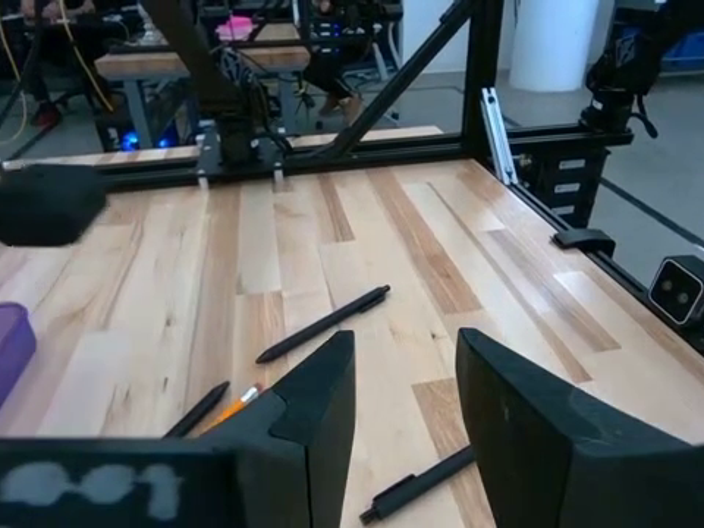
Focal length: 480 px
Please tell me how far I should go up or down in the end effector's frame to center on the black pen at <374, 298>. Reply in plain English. Move the gripper 0.120 m down.
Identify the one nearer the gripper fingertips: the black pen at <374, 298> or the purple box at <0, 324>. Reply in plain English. The black pen — that one's closer.
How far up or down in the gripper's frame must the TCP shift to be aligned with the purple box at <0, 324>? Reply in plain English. It's 0.118 m down in the gripper's frame.
